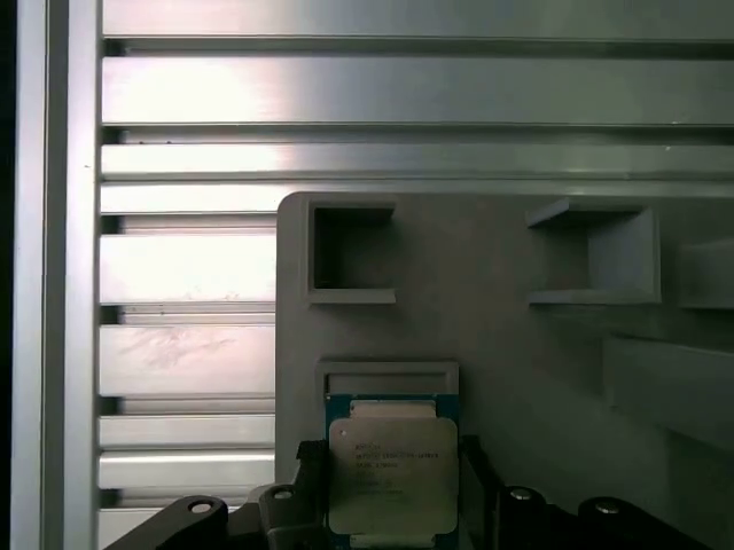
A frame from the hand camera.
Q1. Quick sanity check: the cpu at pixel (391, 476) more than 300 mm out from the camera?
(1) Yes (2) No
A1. 2

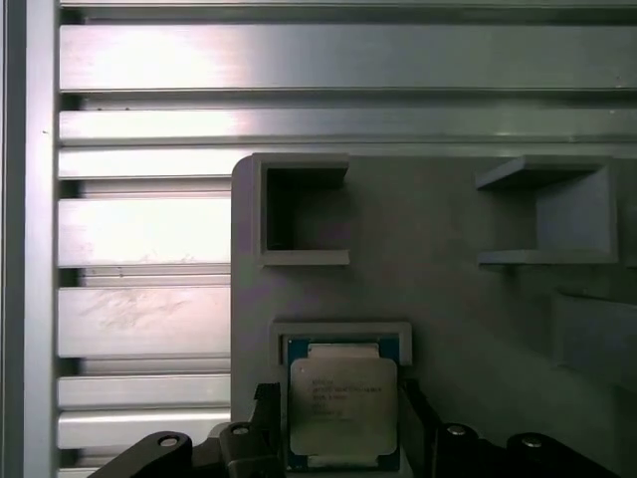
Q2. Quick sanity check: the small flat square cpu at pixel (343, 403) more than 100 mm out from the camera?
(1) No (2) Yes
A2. 2

